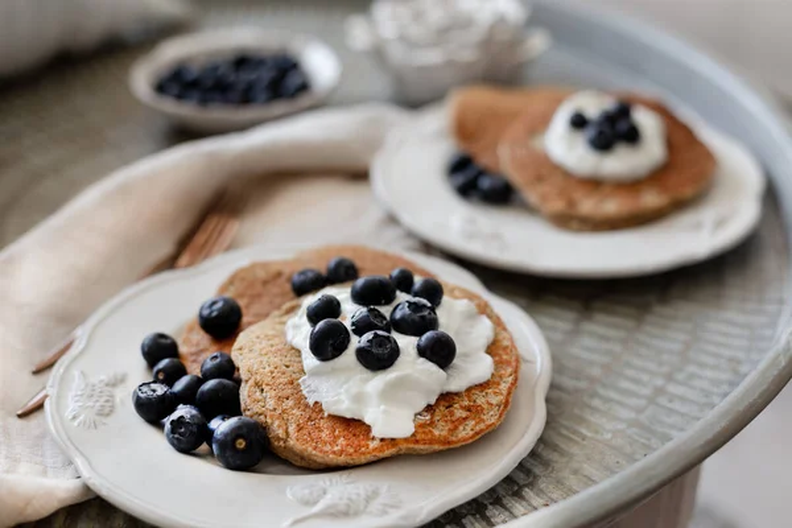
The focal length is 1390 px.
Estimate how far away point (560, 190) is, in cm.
68.0
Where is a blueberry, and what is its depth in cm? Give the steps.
Location: (239, 444)
Edges: (214, 452), (265, 433)
Apparent size = √((265 - 214)² + (452 - 433)²) = 54 px
Real size ≈ 2.0 cm
Depth = focal length × real size / apparent size = 1390 × 2.0 / 54 = 51.5 cm
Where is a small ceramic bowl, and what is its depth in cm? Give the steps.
Location: (227, 46)
Edges: (130, 83), (341, 67)
Apparent size = √((341 - 130)² + (83 - 67)²) = 212 px
Real size ≈ 13.0 cm
Depth = focal length × real size / apparent size = 1390 × 13.0 / 212 = 85.2 cm
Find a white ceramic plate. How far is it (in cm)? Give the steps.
Location: (551, 243)
Edges: (376, 196), (754, 227)
Apparent size = √((754 - 376)² + (227 - 196)²) = 379 px
Real size ≈ 18.3 cm
Depth = focal length × real size / apparent size = 1390 × 18.3 / 379 = 67.1 cm
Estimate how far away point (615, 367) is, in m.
0.591
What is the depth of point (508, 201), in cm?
70.2
